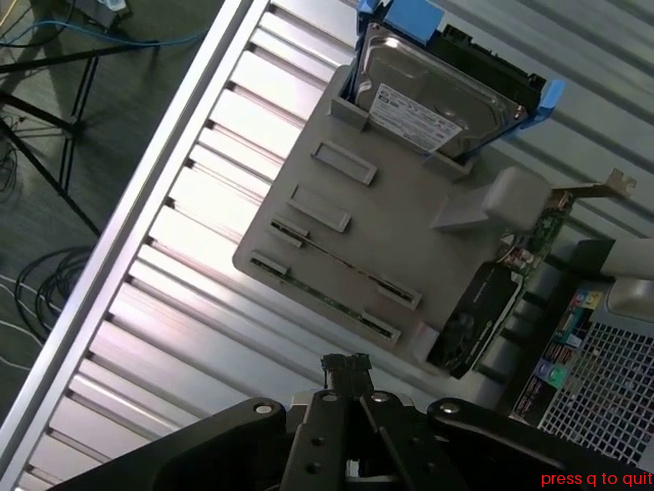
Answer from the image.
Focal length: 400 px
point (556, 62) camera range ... 36.3 centimeters
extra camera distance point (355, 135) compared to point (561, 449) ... 27.2 centimeters
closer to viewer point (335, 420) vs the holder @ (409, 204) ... point (335, 420)
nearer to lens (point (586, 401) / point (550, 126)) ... point (586, 401)
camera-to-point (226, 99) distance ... 36.2 centimeters
